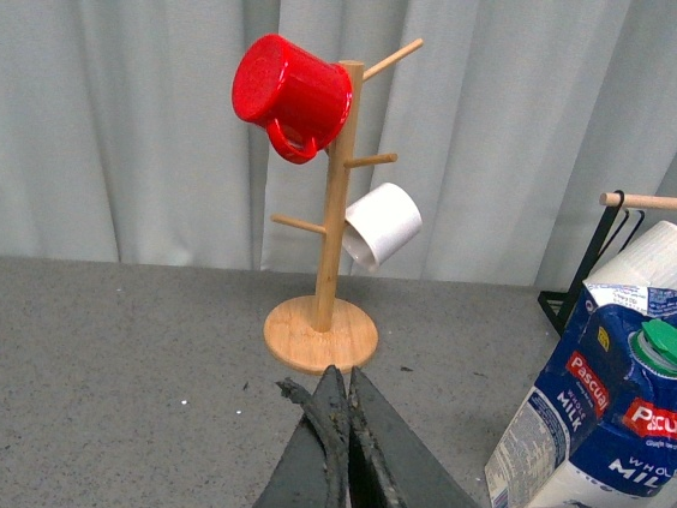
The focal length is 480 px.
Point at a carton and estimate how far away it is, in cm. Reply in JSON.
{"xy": [579, 467], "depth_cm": 29.2}
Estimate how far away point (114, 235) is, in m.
0.649
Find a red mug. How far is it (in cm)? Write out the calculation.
Pixel: (288, 90)
Opposite edges: (235, 73), (341, 126)
Span in pixels = sqrt((341 - 235)^2 + (126 - 73)^2) = 119 px
Actual span: about 9.2 cm
Depth = focal length * actual span / span in pixels = 480 * 9.2 / 119 = 37.1 cm
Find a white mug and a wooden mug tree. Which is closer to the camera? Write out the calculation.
White mug: at (384, 219), depth: about 47.0 cm
Wooden mug tree: at (312, 333), depth: about 54.5 cm
Depths: 47.0 < 54.5
Answer: white mug
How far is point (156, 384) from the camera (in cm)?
48.1
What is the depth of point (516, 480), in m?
0.363
